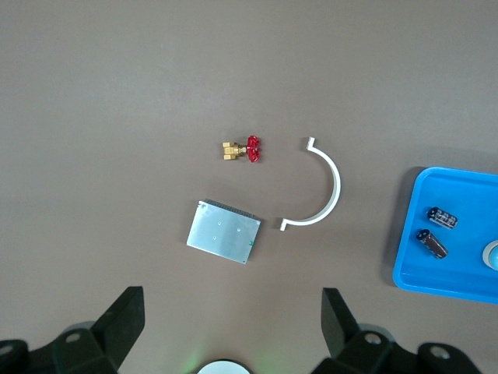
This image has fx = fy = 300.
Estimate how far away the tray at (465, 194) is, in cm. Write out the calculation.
Real size ≈ 26.1 cm
Edge pixels: (444, 295), (462, 171)
Apparent size = sqrt((462 - 444)^2 + (295 - 171)^2) = 125 px
Depth = focal length * real size / apparent size = 300 * 26.1 / 125 = 62.6 cm
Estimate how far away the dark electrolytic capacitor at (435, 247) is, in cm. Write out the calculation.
Real size ≈ 7.2 cm
Edge pixels: (419, 231), (445, 256)
Apparent size = sqrt((445 - 419)^2 + (256 - 231)^2) = 36 px
Depth = focal length * real size / apparent size = 300 * 7.2 / 36 = 60.0 cm
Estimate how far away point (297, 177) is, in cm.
62.6
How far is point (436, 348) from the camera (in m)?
0.095
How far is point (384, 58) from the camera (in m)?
0.580
